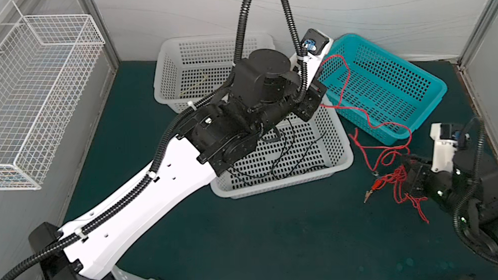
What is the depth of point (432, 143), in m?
0.681
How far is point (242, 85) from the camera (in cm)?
47.2
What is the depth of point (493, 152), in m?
1.032
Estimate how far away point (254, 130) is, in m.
0.491
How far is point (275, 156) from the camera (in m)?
1.010
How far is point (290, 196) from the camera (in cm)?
94.4
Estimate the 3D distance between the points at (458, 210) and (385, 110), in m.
0.570
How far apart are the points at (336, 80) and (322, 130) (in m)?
0.248
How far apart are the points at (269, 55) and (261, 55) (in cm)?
1.5
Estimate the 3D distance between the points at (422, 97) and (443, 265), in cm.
47.4
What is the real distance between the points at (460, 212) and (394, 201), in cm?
29.7
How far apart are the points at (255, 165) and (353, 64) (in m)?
0.488
